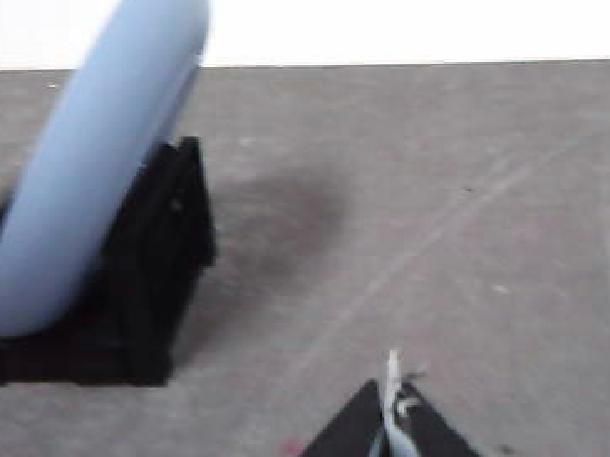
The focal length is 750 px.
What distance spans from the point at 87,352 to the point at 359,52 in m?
0.483

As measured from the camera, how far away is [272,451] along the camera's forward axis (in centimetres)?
31.6

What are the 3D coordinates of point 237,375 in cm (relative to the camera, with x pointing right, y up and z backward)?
(-3.2, -7.0, -36.1)

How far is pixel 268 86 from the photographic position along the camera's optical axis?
70.7 centimetres

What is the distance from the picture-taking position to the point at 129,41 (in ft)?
0.936

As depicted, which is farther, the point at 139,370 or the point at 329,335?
the point at 329,335

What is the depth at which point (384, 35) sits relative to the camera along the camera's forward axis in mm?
740

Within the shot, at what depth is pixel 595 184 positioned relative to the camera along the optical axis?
49.9cm

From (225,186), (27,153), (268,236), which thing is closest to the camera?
(268,236)

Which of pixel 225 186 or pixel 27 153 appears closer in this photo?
pixel 225 186

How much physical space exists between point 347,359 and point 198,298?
99mm

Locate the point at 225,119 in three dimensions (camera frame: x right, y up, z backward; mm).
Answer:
(-65, 90, -642)

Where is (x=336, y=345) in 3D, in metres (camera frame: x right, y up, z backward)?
(0.015, -0.058, -0.373)

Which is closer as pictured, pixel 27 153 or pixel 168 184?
pixel 168 184

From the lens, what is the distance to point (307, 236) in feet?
1.534

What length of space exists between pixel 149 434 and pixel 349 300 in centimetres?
12.6

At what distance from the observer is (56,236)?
0.950 ft

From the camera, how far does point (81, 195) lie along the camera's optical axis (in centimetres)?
28.7

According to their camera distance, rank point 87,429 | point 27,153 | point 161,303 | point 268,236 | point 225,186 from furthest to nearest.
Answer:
point 27,153
point 225,186
point 268,236
point 161,303
point 87,429

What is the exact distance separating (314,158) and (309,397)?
260mm

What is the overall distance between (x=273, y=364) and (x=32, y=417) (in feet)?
0.353

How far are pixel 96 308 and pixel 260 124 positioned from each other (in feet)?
0.994

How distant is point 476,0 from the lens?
2.334ft
